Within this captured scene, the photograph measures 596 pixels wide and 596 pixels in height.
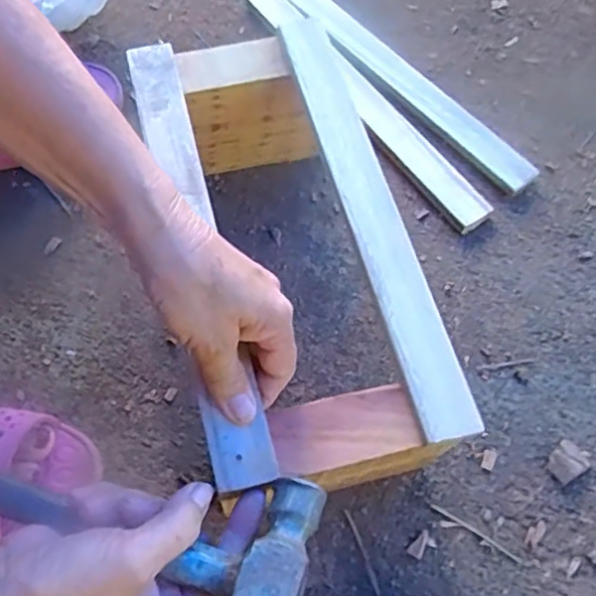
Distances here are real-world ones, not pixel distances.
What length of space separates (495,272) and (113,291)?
0.32 m

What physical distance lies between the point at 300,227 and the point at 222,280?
0.815 feet

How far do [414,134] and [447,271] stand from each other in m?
0.14

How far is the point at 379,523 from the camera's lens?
0.44 meters

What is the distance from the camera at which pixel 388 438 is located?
0.36m

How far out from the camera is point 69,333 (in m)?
0.49

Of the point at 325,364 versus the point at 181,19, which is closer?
the point at 325,364

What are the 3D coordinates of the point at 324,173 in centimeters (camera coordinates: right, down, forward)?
(2.3, -11.2, 57.4)

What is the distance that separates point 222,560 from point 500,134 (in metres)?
0.46

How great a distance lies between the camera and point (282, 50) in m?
0.48

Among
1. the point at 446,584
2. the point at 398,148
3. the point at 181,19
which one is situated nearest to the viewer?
the point at 446,584

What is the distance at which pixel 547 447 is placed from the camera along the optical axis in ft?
1.56

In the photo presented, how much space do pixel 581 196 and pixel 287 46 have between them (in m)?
0.29

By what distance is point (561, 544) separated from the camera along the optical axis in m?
0.45

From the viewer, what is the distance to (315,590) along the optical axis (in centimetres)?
42.1

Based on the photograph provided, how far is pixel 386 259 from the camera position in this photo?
0.40 meters

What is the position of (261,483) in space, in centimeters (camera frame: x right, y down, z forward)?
(-2.0, 10.0, 33.8)

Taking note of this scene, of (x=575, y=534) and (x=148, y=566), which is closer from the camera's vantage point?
(x=148, y=566)

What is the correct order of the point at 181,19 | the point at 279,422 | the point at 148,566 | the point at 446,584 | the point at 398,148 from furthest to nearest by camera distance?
the point at 181,19
the point at 398,148
the point at 446,584
the point at 279,422
the point at 148,566

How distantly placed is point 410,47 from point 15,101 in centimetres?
48.3

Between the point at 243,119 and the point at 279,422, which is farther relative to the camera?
the point at 243,119

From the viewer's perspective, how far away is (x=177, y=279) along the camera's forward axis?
0.30m

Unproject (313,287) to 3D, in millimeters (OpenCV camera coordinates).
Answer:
(12, -8, 522)
